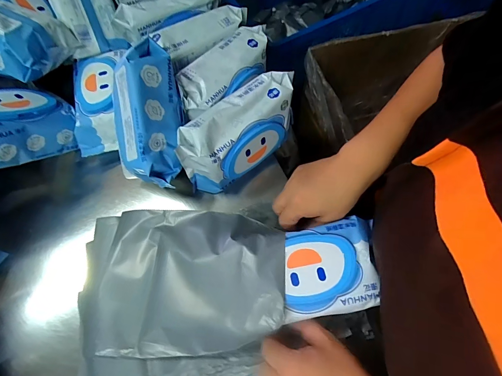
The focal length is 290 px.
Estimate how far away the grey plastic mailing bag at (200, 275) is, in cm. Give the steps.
Edges: (99, 283), (284, 283)
Physical span: about 22.1 cm
Apparent span = 284 - 99 = 185 px
Depth = focal length * physical span / apparent span = 290 * 22.1 / 185 = 34.6 cm
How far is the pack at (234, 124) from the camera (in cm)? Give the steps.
Edges: (176, 154), (293, 76)
Physical span: about 20.6 cm
Apparent span = sqrt((293 - 176)^2 + (154 - 76)^2) = 141 px
Depth = focal length * physical span / apparent span = 290 * 20.6 / 141 = 42.4 cm
